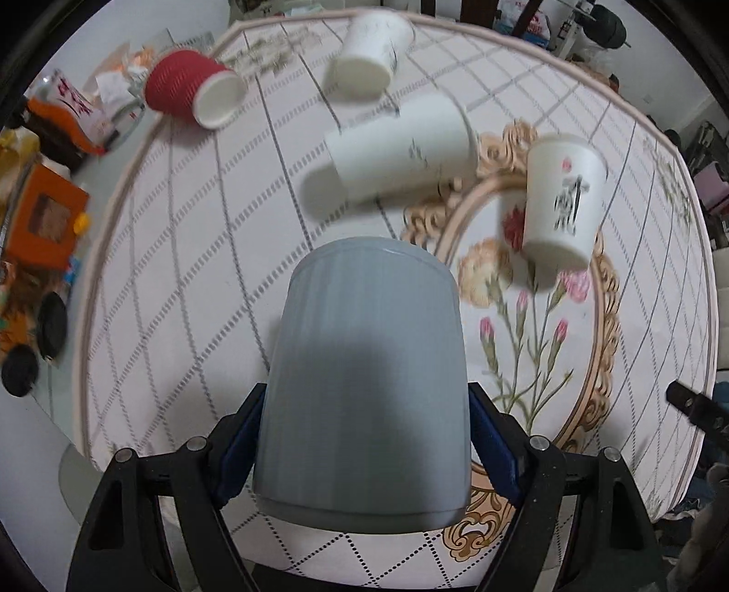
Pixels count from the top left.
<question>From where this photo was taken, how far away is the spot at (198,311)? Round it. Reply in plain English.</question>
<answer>The spot at (198,311) appears at a camera distance of 19 cm.</answer>
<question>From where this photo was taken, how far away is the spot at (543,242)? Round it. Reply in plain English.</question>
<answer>The spot at (543,242) appears at a camera distance of 15 cm.</answer>
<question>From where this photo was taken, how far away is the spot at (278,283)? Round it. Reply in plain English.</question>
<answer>The spot at (278,283) appears at a camera distance of 19 cm.</answer>
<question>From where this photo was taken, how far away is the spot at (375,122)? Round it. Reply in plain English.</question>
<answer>The spot at (375,122) appears at a camera distance of 15 cm.</answer>
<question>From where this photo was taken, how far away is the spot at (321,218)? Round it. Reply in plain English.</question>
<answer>The spot at (321,218) appears at a camera distance of 20 cm.</answer>
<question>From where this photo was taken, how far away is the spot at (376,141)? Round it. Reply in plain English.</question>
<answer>The spot at (376,141) appears at a camera distance of 15 cm.</answer>
